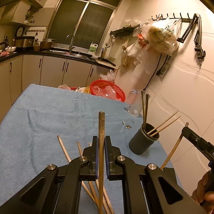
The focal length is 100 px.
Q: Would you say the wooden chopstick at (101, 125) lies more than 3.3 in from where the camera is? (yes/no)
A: yes
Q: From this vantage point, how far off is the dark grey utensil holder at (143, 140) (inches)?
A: The depth is 12 in.
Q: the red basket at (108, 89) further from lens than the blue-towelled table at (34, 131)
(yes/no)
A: yes
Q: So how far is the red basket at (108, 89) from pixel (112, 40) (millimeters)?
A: ~1284 mm
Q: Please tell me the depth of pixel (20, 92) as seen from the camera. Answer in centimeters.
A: The camera is 119 cm from pixel (20, 92).
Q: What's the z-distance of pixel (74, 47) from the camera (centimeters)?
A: It's 162 cm away.
